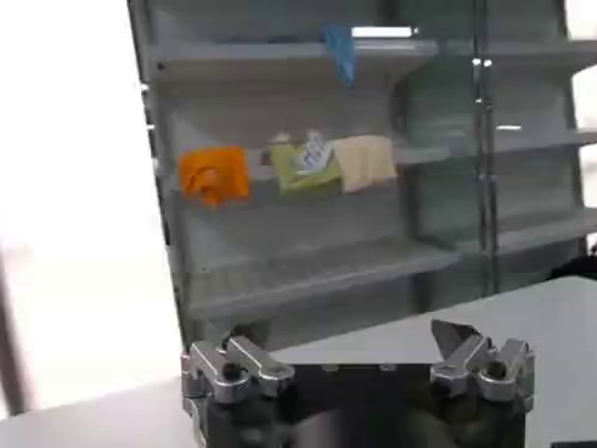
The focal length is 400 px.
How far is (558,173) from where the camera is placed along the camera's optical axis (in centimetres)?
185.7

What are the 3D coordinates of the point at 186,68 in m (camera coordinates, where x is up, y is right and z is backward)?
(0.459, -0.328, -1.215)

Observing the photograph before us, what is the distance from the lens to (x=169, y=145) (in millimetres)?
1454

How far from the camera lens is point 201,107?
1465 millimetres

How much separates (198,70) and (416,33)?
30.65 inches

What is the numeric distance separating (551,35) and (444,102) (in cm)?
100.6

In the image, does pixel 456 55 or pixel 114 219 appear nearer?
pixel 456 55

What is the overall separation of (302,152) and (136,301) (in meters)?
0.945

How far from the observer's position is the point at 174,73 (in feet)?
4.153

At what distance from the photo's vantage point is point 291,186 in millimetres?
1148

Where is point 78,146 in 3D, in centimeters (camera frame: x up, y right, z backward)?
(28.6, -81.1, -154.2)

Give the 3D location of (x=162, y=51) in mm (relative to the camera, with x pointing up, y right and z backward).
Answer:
(466, -367, -1118)

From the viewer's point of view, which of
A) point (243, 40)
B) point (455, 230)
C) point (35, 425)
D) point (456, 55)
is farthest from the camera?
point (243, 40)

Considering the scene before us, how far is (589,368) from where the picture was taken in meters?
0.478

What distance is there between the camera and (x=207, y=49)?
1130 millimetres

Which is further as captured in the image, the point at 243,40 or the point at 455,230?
the point at 243,40

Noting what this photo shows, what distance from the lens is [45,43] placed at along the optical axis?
1.497 m

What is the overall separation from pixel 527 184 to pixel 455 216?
0.720m

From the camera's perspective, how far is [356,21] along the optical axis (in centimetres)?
160.1

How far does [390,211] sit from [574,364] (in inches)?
46.65

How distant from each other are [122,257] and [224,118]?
0.669 m

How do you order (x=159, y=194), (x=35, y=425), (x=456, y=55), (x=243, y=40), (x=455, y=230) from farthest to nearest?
(x=243, y=40)
(x=455, y=230)
(x=456, y=55)
(x=159, y=194)
(x=35, y=425)

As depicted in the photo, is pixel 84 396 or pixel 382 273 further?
pixel 84 396
